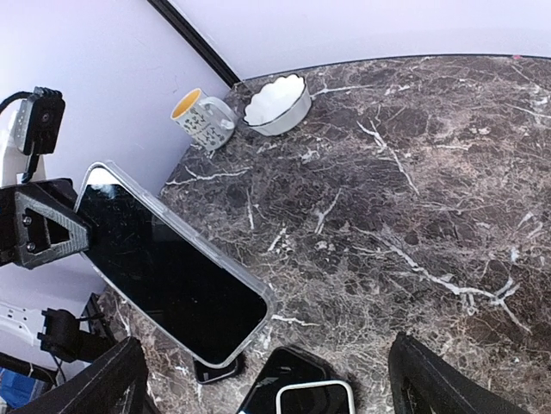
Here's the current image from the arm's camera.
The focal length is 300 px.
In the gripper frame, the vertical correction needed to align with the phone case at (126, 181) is 3.0cm up.
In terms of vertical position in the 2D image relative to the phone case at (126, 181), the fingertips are further down.
